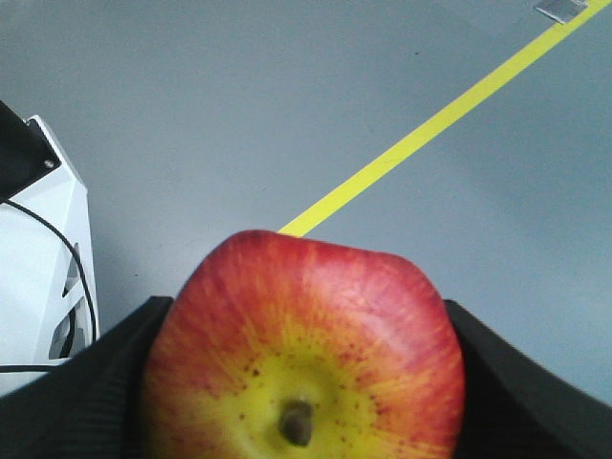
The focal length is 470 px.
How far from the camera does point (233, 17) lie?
164.6cm

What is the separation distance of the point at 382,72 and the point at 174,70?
26.57 inches

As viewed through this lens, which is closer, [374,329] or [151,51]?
[374,329]

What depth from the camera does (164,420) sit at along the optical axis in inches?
3.36

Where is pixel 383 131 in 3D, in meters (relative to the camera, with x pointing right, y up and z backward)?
(0.226, 0.228, -1.359)

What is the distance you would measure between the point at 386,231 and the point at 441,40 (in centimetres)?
68.0

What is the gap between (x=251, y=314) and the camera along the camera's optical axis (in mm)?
88

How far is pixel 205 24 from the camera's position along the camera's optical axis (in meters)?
1.645

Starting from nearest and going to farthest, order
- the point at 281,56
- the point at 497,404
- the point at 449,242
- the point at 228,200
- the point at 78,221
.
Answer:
the point at 497,404, the point at 78,221, the point at 449,242, the point at 228,200, the point at 281,56

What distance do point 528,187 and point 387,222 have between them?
0.370 metres

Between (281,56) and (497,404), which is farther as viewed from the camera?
(281,56)

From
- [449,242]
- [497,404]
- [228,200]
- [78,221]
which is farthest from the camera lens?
[228,200]

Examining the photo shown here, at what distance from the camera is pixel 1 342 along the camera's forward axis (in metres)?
0.398

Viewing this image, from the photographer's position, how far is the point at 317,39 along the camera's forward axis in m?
1.555

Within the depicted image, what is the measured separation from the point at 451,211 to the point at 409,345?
119.3 cm

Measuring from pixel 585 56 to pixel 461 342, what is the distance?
5.228ft

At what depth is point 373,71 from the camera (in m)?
1.466

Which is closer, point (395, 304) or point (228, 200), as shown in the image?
point (395, 304)

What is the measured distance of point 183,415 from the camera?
0.084 m

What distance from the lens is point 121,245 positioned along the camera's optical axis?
1280mm

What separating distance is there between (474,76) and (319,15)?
22.02 inches

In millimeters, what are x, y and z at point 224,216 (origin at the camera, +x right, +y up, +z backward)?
(-222, -16, -1290)

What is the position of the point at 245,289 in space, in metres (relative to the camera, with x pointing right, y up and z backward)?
(-0.011, -0.015, -0.090)
